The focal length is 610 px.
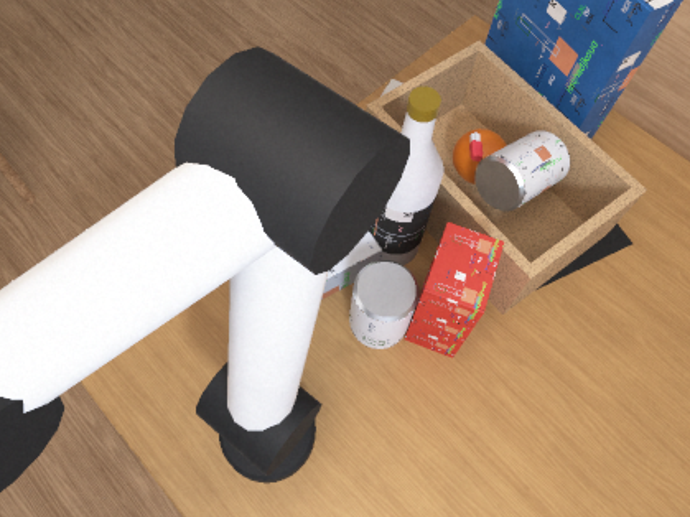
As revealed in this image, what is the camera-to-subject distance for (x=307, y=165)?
268mm

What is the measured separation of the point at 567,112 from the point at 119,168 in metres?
1.349

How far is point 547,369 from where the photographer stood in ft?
2.521

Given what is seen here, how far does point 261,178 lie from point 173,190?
46 millimetres

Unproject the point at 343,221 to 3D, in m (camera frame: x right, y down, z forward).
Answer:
(-0.001, -0.018, 0.288)

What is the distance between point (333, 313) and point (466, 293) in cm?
21.5

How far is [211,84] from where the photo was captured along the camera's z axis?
28.2 cm

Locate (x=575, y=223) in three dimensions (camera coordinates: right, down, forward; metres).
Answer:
(0.321, -0.050, 0.853)

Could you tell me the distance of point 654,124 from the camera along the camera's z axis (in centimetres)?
115.2

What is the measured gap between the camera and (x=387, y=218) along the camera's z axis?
704 millimetres

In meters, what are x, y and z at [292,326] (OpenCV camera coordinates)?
(-0.034, 0.044, 0.403)

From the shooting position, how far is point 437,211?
78.4 cm

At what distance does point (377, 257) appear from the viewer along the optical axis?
2.543 ft

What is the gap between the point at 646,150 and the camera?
0.914 meters

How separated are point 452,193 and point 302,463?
0.350m

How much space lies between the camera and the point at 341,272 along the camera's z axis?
0.749 meters

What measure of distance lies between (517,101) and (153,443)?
631 mm
